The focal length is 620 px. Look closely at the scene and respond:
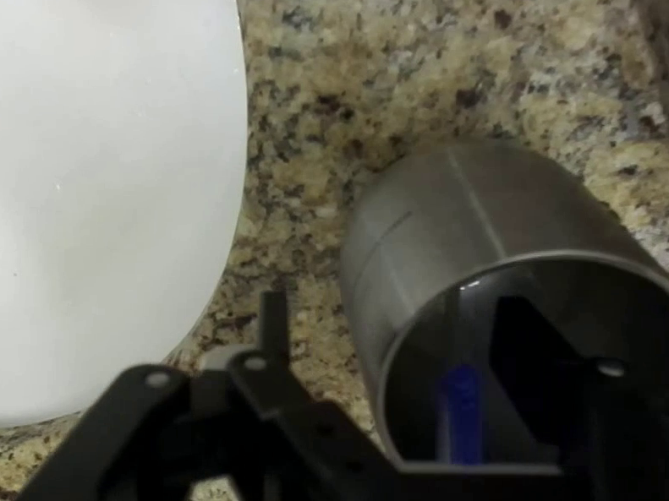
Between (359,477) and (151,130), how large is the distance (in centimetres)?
19.8

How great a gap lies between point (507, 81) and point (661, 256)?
99mm

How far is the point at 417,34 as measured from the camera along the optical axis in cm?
22.2

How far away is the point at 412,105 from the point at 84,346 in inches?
7.46

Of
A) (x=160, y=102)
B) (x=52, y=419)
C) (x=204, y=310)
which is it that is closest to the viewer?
(x=160, y=102)

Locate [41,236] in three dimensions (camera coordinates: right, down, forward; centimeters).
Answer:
(-13.2, -0.6, 27.0)

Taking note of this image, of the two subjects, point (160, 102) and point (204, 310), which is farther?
point (204, 310)

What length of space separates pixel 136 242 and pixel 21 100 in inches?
2.94

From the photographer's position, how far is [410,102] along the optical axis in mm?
232

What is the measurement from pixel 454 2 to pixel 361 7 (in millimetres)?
32

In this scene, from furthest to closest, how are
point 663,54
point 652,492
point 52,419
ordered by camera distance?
point 52,419, point 663,54, point 652,492

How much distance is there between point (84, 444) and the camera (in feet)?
0.306

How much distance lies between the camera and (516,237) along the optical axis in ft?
0.510

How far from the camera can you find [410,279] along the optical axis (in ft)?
0.525

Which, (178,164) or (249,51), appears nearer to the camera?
(249,51)

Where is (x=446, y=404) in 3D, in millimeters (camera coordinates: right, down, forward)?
(30, 42, 173)

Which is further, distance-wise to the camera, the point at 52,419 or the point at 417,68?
the point at 52,419

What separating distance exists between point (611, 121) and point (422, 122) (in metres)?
0.069

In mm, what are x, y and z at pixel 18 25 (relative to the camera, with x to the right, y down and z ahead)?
(-122, -87, 232)

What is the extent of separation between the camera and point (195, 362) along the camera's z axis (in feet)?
0.898

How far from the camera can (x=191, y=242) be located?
10.55 inches

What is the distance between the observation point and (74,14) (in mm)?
230

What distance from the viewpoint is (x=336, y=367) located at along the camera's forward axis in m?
0.277
